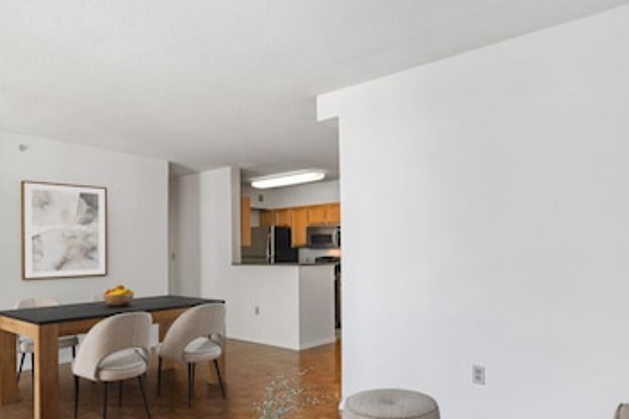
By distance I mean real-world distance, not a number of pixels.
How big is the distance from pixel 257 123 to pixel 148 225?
214 cm

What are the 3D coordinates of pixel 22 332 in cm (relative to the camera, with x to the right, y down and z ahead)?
(-208, 88, 314)

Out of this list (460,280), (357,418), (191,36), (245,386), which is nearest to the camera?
(357,418)

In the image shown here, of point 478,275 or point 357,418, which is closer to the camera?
point 357,418

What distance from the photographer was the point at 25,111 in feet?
12.7

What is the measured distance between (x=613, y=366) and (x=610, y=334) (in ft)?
0.53

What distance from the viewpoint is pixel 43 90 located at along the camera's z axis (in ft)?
11.1

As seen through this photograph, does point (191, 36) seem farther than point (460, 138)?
No

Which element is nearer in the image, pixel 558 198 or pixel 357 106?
pixel 558 198

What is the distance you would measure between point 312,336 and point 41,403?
12.1 ft

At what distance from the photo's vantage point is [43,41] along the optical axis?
2646 millimetres

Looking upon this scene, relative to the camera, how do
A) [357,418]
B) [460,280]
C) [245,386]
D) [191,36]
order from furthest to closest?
[245,386] > [460,280] > [191,36] > [357,418]

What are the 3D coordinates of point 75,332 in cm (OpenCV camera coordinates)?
(-169, 87, 320)

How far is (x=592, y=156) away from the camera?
9.64 ft

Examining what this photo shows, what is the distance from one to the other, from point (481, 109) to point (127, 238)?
4.04 metres

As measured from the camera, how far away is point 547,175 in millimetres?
3049

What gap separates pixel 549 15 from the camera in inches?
115

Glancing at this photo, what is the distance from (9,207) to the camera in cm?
441

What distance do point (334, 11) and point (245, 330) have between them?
4.75 metres

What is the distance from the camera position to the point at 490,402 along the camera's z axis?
3.14 metres

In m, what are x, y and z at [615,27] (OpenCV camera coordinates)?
(1.48, -0.91, 2.92)

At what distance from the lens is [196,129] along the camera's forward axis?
4.75 metres

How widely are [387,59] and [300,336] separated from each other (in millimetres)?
3614
